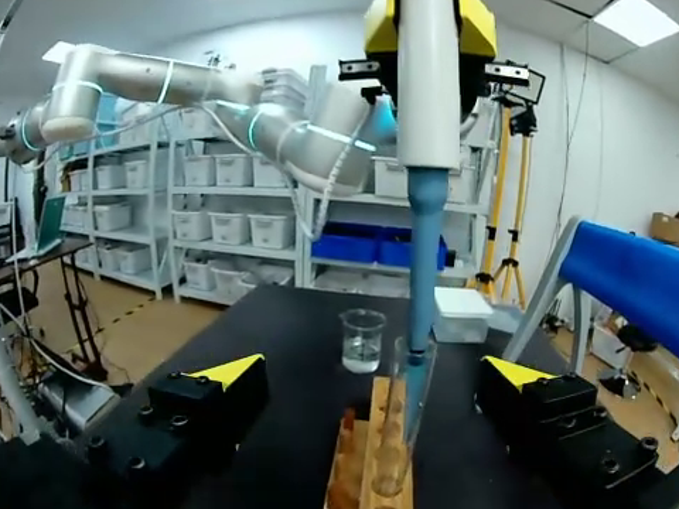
Comparing the spot at pixel (621, 276) with the spot at pixel (303, 153), the nearer to the camera is the spot at pixel (621, 276).
In this image, the depth of the spot at pixel (454, 286) is roughly 208.5 cm.
The spot at pixel (360, 351) sits 41.7 cm from the camera.
